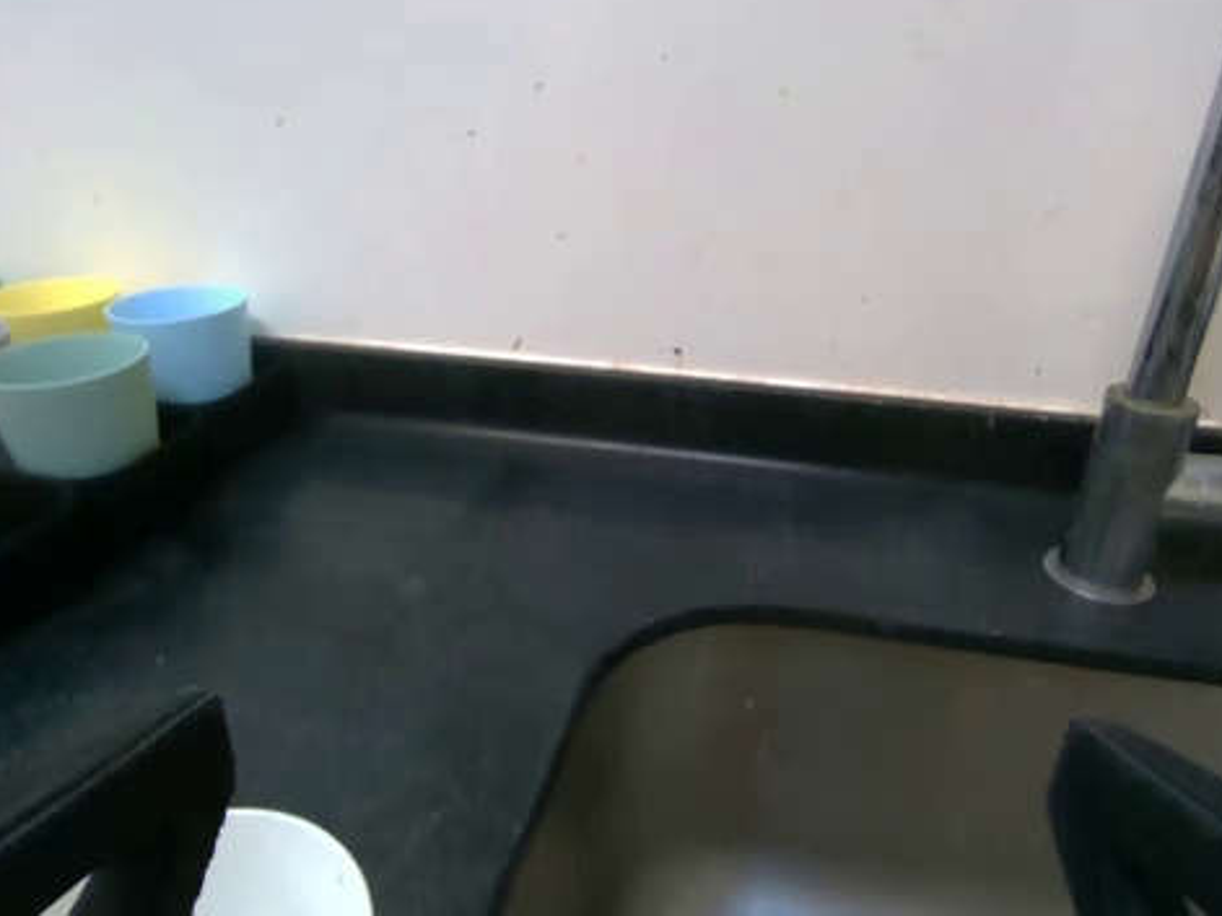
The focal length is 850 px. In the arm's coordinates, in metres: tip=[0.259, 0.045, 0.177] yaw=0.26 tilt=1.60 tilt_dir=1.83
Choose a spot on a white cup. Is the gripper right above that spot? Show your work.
White cup: at (291, 862)
Spot straight below the gripper: below the image
Offset right in the image ≈ -0.076 m
Offset up in the image ≈ 0.042 m
Image right, in the arm's axes = (cos(yaw), sin(yaw)) = (cos(0.26), sin(0.26)) = (0.966, 0.257)
Image up, in the arm's axes = (-sin(yaw), cos(yaw)) = (-0.257, 0.966)
Move = offset right × image right + offset up × image up = -0.076 × (0.966, 0.257) + 0.042 × (-0.257, 0.966) = (-0.084, 0.021) m
Target = tip + move = (0.259, 0.045) + (-0.084, 0.021) = (0.175, 0.066) m
Distance to move = √((-0.084)² + 0.021²) = 0.087 m
Lined up (within 0.02 m)? 0.087 ≥ 0.02, so no
